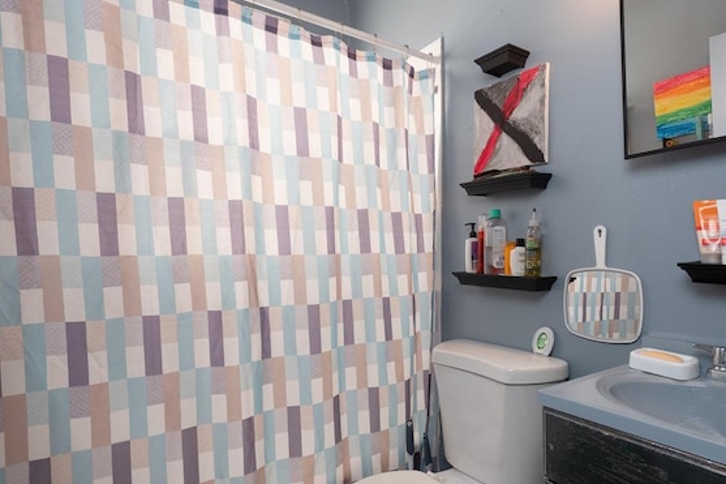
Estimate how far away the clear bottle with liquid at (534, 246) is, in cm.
140.9
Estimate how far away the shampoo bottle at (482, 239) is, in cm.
159.9
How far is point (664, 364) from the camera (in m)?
1.039
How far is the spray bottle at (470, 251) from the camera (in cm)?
162.7
